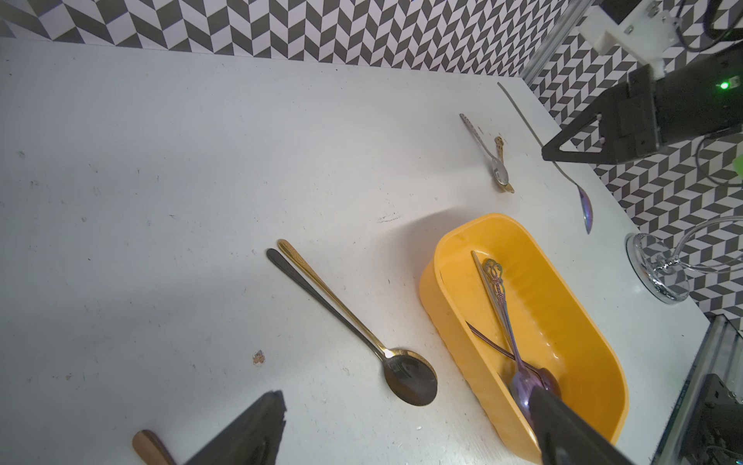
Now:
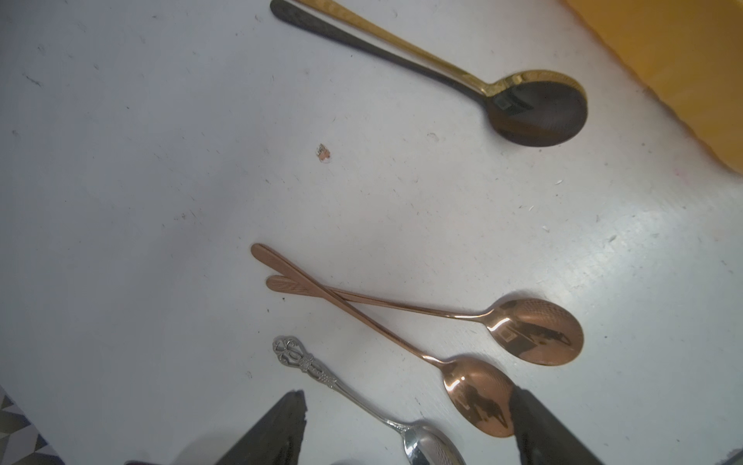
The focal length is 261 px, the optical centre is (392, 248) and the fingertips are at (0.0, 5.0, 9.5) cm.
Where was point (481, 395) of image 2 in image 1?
out of view
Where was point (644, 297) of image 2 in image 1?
out of view
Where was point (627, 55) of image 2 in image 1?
[458, 361]
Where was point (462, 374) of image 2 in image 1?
out of view
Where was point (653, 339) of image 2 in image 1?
out of view
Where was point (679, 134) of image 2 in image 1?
[481, 413]
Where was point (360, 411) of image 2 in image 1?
out of view
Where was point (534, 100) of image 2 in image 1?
[412, 373]
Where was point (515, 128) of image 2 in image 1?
[399, 387]
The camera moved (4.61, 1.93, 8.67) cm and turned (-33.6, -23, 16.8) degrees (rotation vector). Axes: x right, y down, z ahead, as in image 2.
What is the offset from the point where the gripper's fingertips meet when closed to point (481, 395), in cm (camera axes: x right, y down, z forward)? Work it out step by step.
In image 1: out of view, so can't triangulate
Estimated depth ~ 17.1 cm
Right of the camera ~ 5.8 cm
Down from the camera ~ 8.9 cm
Offset = (right, down, depth) - fingertips = (5.8, 8.9, 17.1) - (0.0, 5.0, 9.5) = (5.8, 3.9, 7.6) cm
Between the fingers? no
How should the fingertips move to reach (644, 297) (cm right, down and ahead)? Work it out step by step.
In image 1: out of view, so can't triangulate
Estimated depth ~ 17.0 cm
Right of the camera ~ 16.4 cm
Down from the camera ~ 2.9 cm
Offset = (right, down, depth) - fingertips = (16.4, 2.9, 17.0) - (0.0, 5.0, 9.5) = (16.4, -2.1, 7.5) cm
Between the fingers? no
